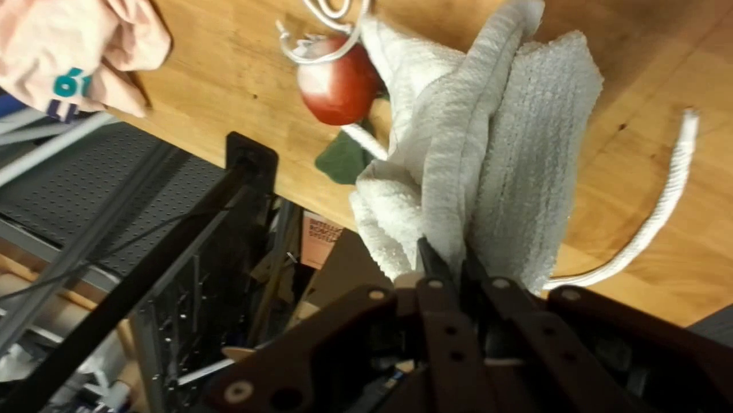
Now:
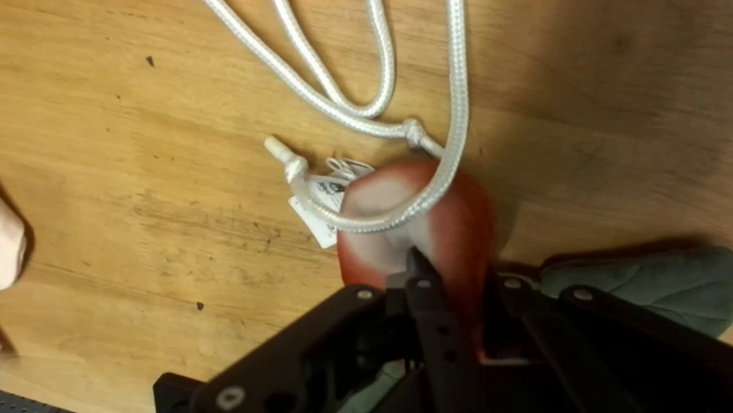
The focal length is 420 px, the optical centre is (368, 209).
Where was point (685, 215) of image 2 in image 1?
hidden
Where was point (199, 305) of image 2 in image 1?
[255, 96]
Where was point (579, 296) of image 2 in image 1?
on the gripper
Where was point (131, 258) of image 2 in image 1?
[223, 64]
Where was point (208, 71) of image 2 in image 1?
out of view
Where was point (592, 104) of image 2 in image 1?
[436, 30]
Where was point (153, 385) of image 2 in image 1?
[226, 137]
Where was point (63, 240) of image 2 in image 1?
[188, 48]
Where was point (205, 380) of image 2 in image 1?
[253, 138]
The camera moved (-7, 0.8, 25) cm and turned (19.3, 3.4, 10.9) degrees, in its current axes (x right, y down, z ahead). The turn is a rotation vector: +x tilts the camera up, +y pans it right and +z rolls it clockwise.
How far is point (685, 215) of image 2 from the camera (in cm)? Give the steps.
In image 1: hidden, so can't triangulate
Estimated depth ≈ 17.7 cm
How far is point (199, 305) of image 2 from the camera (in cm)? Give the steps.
In image 1: (255, 96)
Lens distortion: small
Without the rotation = (255, 96) rotated by (-19.3, -3.4, -10.9) degrees = (225, 264)
Disparity in y = 264 - 305 = -41 px
Pixels from centre = 264 - 209 = 55 px
Depth = (focal length * move down - pixels from centre * move ahead) / disparity = (420 * 0.8 - 55 * 25) / (-41) = (336 - 1375) / (-41) = -1039 / (-41) = 25.3 cm
